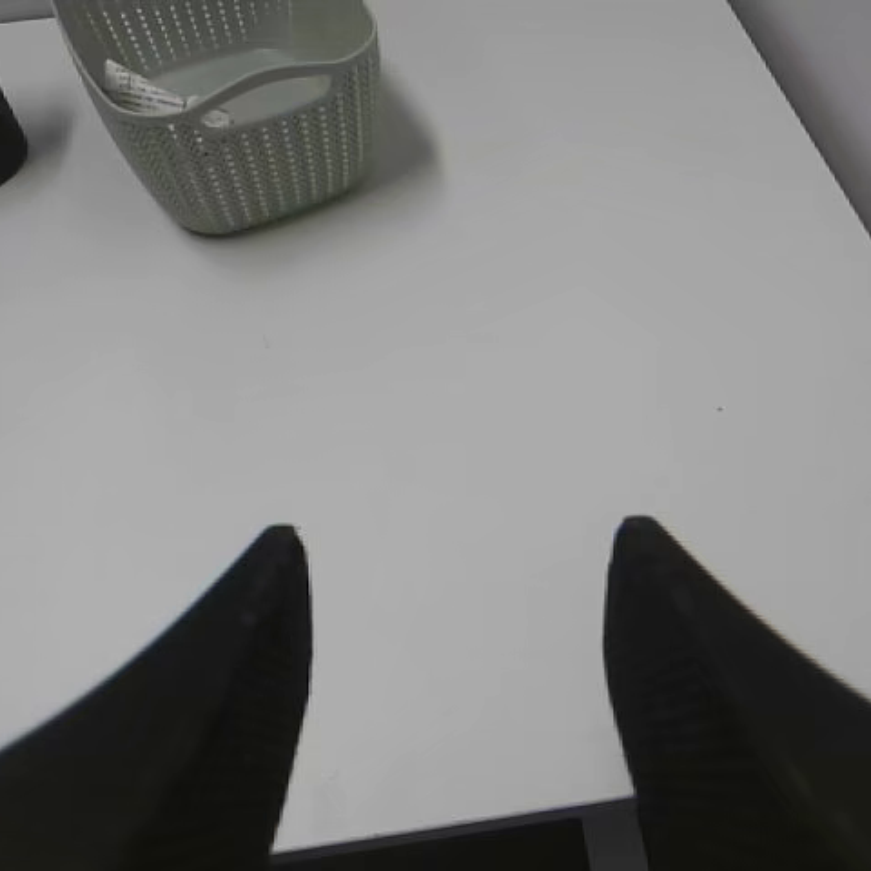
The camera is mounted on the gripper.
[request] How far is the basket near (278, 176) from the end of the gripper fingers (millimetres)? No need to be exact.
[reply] Straight-line range from the fingertips to the basket near (278, 176): 394 mm.
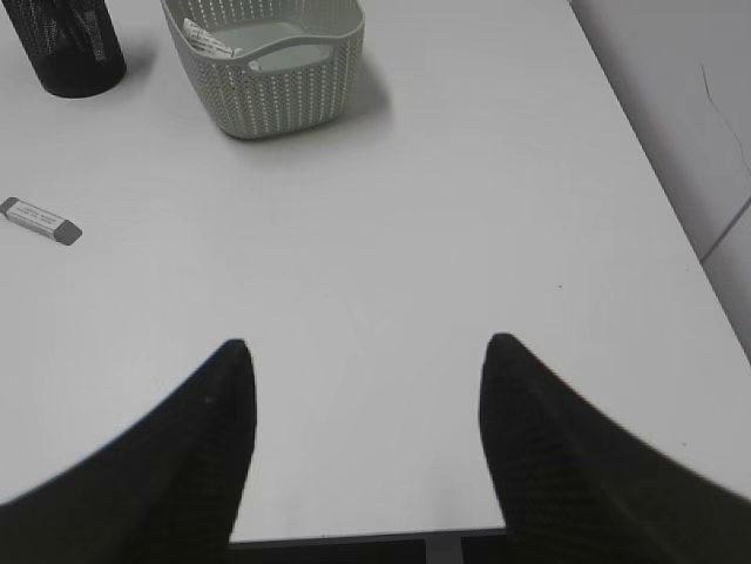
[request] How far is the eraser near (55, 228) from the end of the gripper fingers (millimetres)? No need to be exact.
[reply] Straight-line range from the fingertips to the eraser near (55, 228): 380 mm.
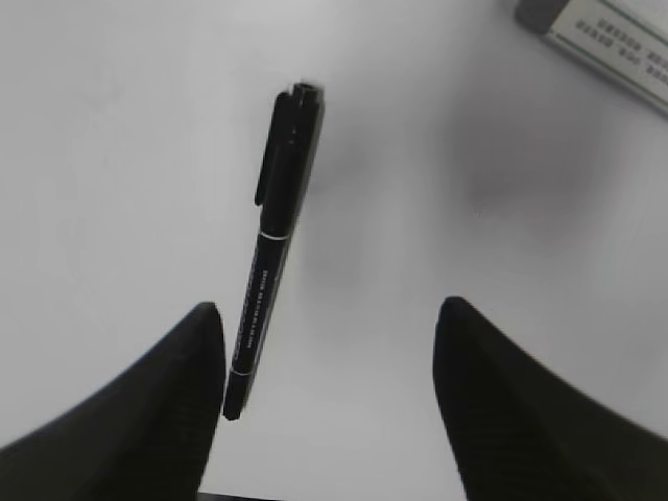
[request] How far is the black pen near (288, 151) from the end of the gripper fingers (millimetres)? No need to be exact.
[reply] Straight-line range from the fingertips to the black pen: 63 mm.
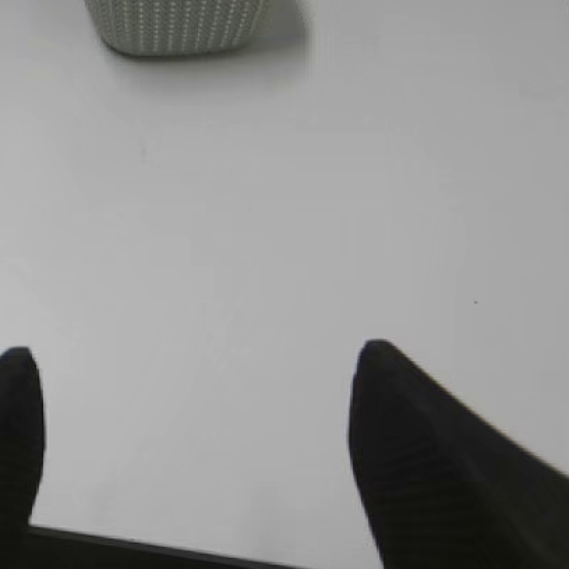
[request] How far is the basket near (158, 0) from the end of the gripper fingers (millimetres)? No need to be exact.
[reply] Straight-line range from the fingertips to the basket: 373 mm.
